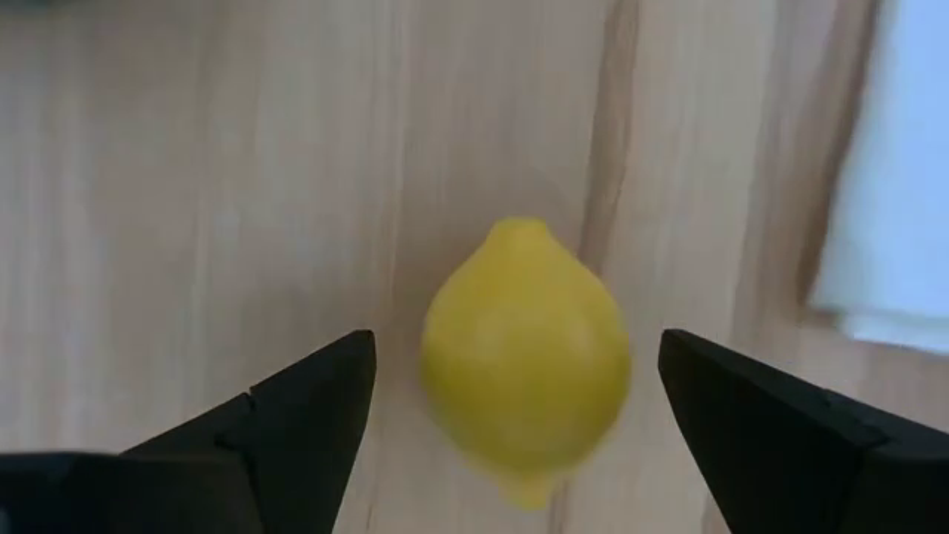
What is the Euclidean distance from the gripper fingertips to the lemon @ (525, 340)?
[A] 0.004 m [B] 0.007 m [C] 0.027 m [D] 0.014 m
C

